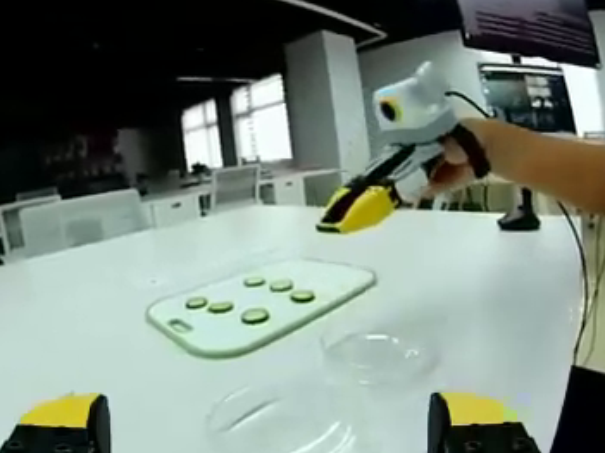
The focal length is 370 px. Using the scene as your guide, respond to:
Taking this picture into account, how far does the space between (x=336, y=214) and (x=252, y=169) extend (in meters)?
2.670

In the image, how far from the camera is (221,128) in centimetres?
518.9

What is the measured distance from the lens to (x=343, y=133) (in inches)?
180.64

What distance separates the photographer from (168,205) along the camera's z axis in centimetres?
258.5

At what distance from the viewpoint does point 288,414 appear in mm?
242

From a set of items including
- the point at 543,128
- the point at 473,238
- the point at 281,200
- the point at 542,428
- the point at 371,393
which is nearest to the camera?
the point at 542,428

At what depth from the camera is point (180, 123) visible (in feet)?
14.552

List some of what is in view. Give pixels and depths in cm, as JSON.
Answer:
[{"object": "open petri dish", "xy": [293, 436], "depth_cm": 21.7}]

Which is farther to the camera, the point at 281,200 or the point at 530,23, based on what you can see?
the point at 281,200

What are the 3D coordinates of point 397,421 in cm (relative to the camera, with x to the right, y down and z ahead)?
(6.8, 13.3, 22.0)

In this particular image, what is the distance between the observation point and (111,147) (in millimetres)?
3742

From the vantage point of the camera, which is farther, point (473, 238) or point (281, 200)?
point (281, 200)

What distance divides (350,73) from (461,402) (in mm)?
5122

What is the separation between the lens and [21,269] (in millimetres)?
739

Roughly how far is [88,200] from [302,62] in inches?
166.10

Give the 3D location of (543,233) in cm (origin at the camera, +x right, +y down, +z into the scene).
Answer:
(47.8, 1.5, 60.6)

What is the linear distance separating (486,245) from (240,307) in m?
0.439

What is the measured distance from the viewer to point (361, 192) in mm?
374
